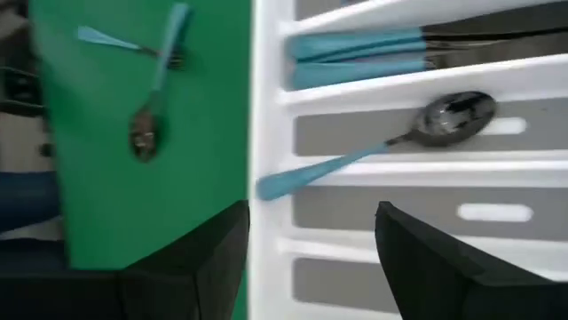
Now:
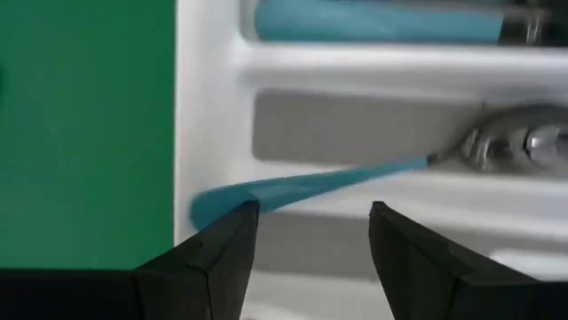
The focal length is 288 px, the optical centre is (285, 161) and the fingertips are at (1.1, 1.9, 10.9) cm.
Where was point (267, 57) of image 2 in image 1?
[299, 97]
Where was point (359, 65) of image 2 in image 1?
[348, 93]
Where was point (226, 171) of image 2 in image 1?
[277, 163]
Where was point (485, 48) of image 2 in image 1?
[417, 73]
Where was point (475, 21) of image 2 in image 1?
[407, 61]
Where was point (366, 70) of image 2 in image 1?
[352, 96]
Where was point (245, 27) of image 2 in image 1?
[286, 86]
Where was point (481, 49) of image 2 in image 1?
[414, 75]
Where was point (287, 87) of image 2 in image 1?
[311, 112]
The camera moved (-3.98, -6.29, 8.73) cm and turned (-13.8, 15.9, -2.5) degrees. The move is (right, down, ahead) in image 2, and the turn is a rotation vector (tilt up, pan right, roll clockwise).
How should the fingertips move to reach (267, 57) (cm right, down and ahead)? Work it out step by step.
Match in image 1: (299, 97)
Lens distortion: small
Corrected for the turn = (299, 97) rotated by (13.8, -15.9, 2.5) degrees = (220, 14)
Disparity in x = 220 − 267 = -47 px
Pixels from centre = 220 − 285 = -65 px
Depth = (focal length × move right − pixels from centre × move ahead) ÷ disparity = (288 × (-3.98) − (-65) × 8.73) ÷ (-47) = (-1146.24 − (-567.45)) ÷ (-47) = -578.79 ÷ (-47) = 12.3 cm
Right of the camera = (x − centre x) × depth ÷ focal length = (267 − 285) × 12.3 ÷ 288 = -0.8 cm
Down from the camera = (y − centre y) × depth ÷ focal length = (57 − 161) × 12.3 ÷ 288 = -4.4 cm
From the fingertips = (right, down, depth) − fingertips = (-0.8, -4.4, 12.3) − (1.1, 1.9, 10.9) = (-1.9, -6.3, 1.4) cm
Between the fingers? no
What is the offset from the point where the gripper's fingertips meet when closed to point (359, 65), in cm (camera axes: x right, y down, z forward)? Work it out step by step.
Match in image 1: (348, 93)
Lens distortion: small
Corrected for the turn = (348, 93) rotated by (13.8, -15.9, 2.5) degrees = (273, 17)
Disparity in x = 273 − 359 = -86 px
Pixels from centre = 273 − 285 = -12 px
Depth = (focal length × move right − pixels from centre × move ahead) ÷ disparity = (288 × (-3.98) − (-12) × 8.73) ÷ (-86) = (-1146.24 − (-104.76)) ÷ (-86) = -1041.48 ÷ (-86) = 12.1 cm
Right of the camera = (x − centre x) × depth ÷ focal length = (359 − 285) × 12.1 ÷ 288 = 3.1 cm
Down from the camera = (y − centre y) × depth ÷ focal length = (65 − 161) × 12.1 ÷ 288 = -4.0 cm
From the fingertips = (right, down, depth) − fingertips = (3.1, -4.0, 12.1) − (1.1, 1.9, 10.9) = (2.0, -5.9, 1.2) cm
Between the fingers? no
